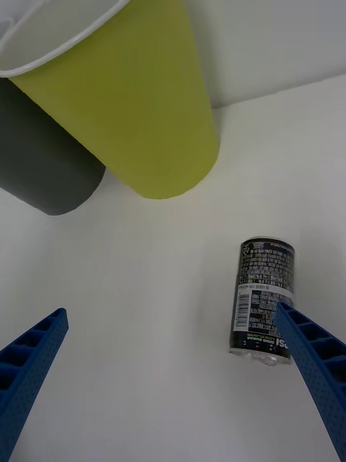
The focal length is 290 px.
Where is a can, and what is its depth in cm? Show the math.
Location: (264, 300)
Edge pixels: (234, 298), (293, 302)
Apparent size = √((293 - 234)² + (302 - 298)²) = 59 px
Physical size ≈ 4.9 cm
Distance = focal length × physical size / apparent size = 290 × 4.9 / 59 = 24.1 cm
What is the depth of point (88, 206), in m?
0.483
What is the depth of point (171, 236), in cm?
37.7
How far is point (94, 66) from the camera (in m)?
0.233
